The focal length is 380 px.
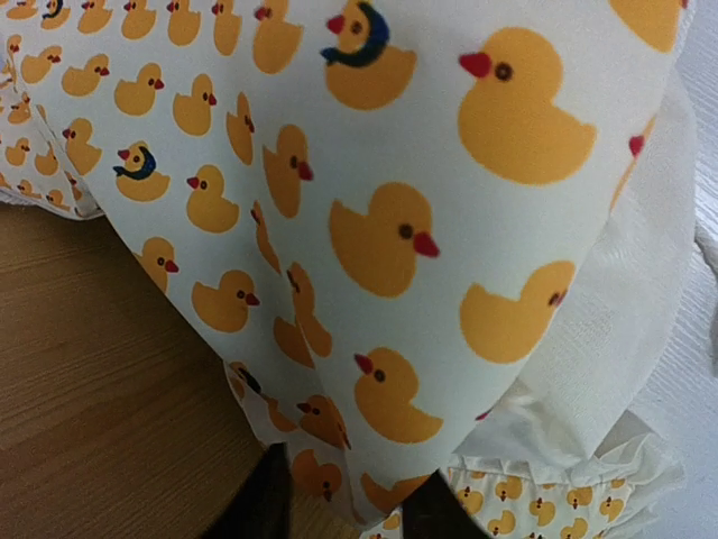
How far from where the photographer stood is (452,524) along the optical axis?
57 mm

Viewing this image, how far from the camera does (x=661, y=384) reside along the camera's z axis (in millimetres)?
157

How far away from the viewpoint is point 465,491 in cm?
18.8

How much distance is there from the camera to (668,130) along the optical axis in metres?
0.137

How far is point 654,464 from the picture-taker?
0.531 ft

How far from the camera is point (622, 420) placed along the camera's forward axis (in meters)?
0.170

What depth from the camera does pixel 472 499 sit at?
0.182 meters

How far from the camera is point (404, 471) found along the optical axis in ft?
0.219
